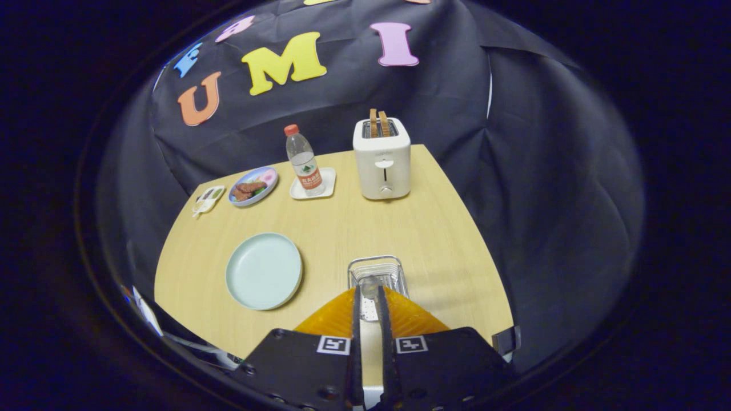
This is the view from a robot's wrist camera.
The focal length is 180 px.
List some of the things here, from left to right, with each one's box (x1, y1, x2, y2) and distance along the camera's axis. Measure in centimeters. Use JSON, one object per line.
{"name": "light green plate", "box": [226, 232, 302, 310], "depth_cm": 32.8}
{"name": "plastic water bottle", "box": [284, 124, 326, 196], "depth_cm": 38.8}
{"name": "small white tray", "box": [290, 168, 336, 200], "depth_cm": 54.9}
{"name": "white toaster", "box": [353, 118, 411, 200], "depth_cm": 36.7}

